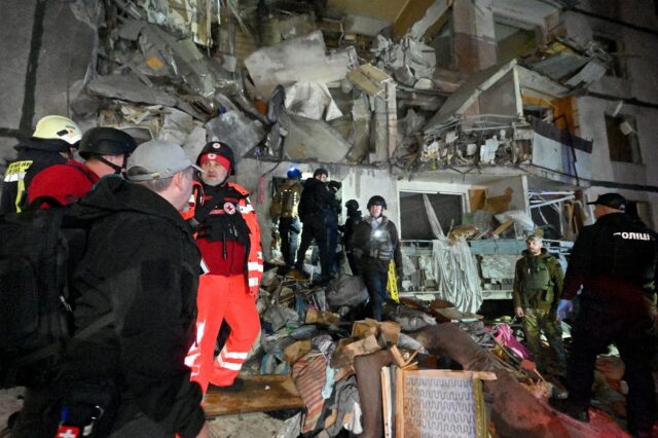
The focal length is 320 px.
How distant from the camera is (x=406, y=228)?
1088 cm

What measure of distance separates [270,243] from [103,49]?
5.46 meters

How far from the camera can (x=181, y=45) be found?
7656mm

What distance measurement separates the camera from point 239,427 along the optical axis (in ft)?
8.43

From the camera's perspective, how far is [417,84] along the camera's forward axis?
36.6 ft

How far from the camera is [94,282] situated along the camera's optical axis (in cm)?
117

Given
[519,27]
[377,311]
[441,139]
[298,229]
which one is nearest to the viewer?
[377,311]

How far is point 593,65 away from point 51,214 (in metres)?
15.6

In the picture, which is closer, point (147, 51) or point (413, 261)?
point (147, 51)

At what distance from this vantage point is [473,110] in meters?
11.8

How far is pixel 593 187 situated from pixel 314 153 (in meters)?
10.7

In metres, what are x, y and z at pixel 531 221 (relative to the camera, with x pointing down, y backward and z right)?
(0.08, -9.48, 6.00)

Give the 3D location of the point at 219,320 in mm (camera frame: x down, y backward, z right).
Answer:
(890, -2805, -962)

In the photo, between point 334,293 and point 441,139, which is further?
point 441,139

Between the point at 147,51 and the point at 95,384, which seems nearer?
the point at 95,384

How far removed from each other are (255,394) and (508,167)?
9.76 m

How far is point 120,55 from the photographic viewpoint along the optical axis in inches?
270

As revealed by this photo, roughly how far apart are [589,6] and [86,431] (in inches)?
834

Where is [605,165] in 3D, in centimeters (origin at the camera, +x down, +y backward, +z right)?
(-217, -1281, 1108)

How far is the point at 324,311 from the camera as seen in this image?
5613 millimetres

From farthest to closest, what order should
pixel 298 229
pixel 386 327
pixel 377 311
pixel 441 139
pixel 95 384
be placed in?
pixel 441 139 → pixel 298 229 → pixel 377 311 → pixel 386 327 → pixel 95 384

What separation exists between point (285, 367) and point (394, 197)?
6.91 metres

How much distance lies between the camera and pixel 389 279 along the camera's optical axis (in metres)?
6.91
